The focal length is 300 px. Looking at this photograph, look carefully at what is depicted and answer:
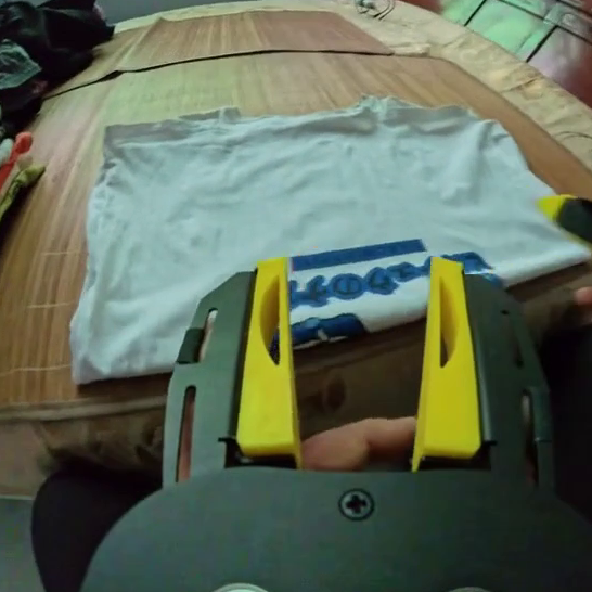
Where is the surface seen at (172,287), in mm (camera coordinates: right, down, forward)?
(-140, -7, 337)

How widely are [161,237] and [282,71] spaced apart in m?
0.597

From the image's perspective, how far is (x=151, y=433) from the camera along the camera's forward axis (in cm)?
27.6

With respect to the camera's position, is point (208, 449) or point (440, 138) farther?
point (440, 138)

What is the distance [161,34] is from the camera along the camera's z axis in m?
0.931

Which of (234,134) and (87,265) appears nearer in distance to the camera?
(87,265)

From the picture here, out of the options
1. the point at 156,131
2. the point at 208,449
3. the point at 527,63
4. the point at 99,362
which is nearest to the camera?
the point at 208,449

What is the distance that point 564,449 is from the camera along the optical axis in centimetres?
24.7

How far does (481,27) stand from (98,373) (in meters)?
1.629

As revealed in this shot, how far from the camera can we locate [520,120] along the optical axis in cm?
58.7

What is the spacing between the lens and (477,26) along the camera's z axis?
82.0cm

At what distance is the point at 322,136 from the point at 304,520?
544 mm

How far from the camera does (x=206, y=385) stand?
8.0cm

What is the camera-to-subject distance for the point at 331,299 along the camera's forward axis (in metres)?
0.310

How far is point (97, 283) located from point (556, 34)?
145.5 cm

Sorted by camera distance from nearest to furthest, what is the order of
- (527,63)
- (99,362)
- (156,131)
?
(99,362)
(156,131)
(527,63)

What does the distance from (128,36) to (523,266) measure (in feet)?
5.434

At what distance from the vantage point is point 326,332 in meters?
0.289

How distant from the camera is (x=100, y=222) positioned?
1.233ft

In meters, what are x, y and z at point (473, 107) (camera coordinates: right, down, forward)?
(0.443, -0.488, 0.601)

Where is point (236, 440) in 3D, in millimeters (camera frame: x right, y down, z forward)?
(-15, 34, 69)

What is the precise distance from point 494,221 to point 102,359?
0.532 metres

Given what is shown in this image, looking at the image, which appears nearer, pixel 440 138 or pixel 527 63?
pixel 440 138
